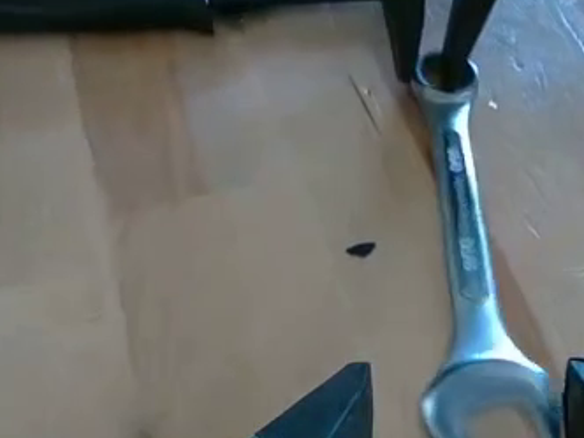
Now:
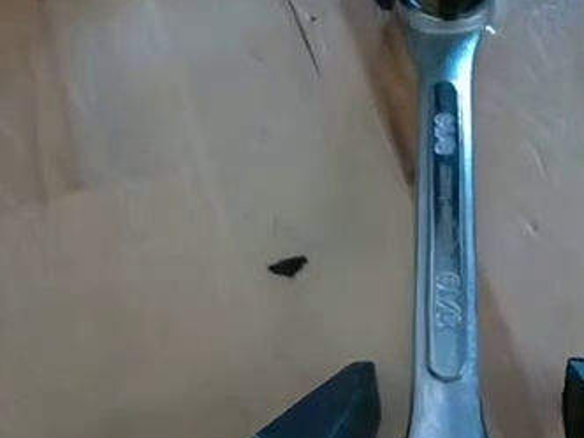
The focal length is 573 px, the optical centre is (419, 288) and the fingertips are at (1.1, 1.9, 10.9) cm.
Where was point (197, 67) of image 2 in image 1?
[288, 120]
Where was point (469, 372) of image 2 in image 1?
[489, 298]
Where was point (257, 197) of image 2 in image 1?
[335, 205]
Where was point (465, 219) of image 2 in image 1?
[475, 209]
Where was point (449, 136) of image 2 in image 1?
[458, 161]
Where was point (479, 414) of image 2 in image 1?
[500, 321]
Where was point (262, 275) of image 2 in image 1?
[341, 256]
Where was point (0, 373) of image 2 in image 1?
[141, 321]
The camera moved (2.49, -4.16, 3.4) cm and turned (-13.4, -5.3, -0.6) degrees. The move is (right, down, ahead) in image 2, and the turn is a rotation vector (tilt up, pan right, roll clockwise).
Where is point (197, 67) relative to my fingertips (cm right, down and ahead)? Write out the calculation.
Same point in image 1: (288, 120)
Lens distortion: small
With the camera's turn undone = (288, 120) rotated by (13.4, 5.3, 0.6) degrees = (335, -36)
Parallax in x = 335 - 197 = 138 px
Pixels from centre = 335 - 419 = -84 px
Depth = (focal length * move right - pixels from centre * move ahead) / parallax = (573 * 2.49 - (-84) * 3.4) / 138 = (1426.77 - (-285.6)) / 138 = 1712.37 / 138 = 12.4 cm
Right of the camera = (x - centre x) * depth / focal length = (197 - 419) * 12.4 / 573 = -4.8 cm
Down from the camera = (y - centre y) * depth / focal length = (67 - 288) * 12.4 / 573 = -4.8 cm
From the fingertips = (right, down, depth) - fingertips = (-4.8, -4.8, 12.4) - (1.1, 1.9, 10.9) = (-5.9, -6.7, 1.5) cm
Would closing now pinch that exact spot? no
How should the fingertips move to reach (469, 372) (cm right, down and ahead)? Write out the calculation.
Same point in image 1: (489, 298)
Lens distortion: small
With the camera's turn undone = (489, 298) rotated by (13.4, 5.3, 0.6) degrees = (547, 162)
Parallax in y = 162 - 372 = -210 px
Pixels from centre = 162 - 288 = -126 px
Depth = (focal length * move down - pixels from centre * move ahead) / parallax = (573 * (-4.16) - (-126) * 3.4) / (-210) = (-2383.68 - (-428.4)) / (-210) = -1955.28 / (-210) = 9.3 cm
Right of the camera = (x - centre x) * depth / focal length = (469 - 419) * 9.3 / 573 = 0.8 cm
Down from the camera = (y - centre y) * depth / focal length = (372 - 288) * 9.3 / 573 = 1.4 cm
From the fingertips = (right, down, depth) - fingertips = (0.8, 1.4, 9.3) - (1.1, 1.9, 10.9) = (-0.3, -0.5, -1.6) cm
Would closing now pinch that exact spot? maybe
